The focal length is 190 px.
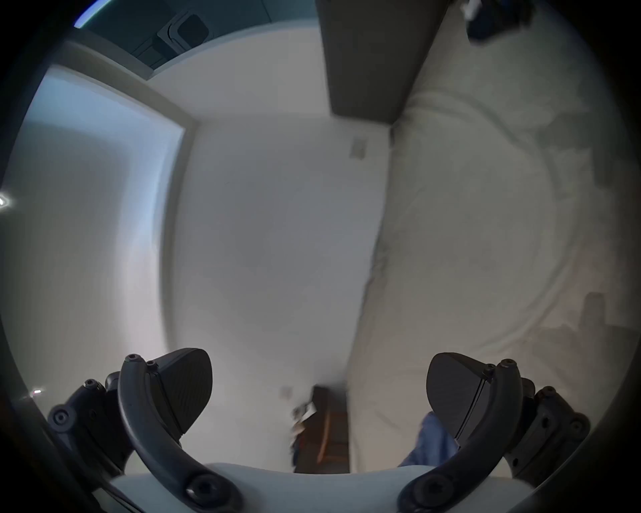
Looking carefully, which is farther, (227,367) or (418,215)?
(227,367)

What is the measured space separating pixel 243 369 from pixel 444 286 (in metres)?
1.92

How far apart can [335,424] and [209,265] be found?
168.7 centimetres

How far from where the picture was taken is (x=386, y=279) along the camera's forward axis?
103.4 centimetres

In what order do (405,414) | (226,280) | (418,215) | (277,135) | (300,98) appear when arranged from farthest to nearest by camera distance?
(226,280) > (277,135) > (300,98) > (418,215) > (405,414)

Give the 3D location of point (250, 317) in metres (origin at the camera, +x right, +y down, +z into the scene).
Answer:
(-0.609, 0.518, 1.526)

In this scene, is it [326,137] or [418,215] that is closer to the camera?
[418,215]

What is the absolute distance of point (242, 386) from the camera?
162.7 cm

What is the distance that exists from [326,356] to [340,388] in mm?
415

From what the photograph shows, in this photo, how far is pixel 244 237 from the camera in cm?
146.3

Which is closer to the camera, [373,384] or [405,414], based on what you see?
[405,414]

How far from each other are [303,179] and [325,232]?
0.44 meters

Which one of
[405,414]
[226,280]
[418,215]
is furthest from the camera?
[226,280]

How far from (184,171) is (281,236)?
1.28 m

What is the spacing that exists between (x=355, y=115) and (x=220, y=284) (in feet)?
5.81

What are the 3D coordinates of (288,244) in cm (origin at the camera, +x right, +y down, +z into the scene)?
(-24.5, -9.6, 142.9)

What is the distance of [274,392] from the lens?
1588 millimetres

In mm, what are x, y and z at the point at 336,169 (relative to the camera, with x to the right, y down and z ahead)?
(118, -660, 1325)

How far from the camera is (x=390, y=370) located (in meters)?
0.66

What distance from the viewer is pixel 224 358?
1612 mm

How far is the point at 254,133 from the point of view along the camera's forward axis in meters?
1.36

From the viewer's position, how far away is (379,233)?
1.35m

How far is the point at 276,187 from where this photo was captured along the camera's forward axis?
1391 millimetres
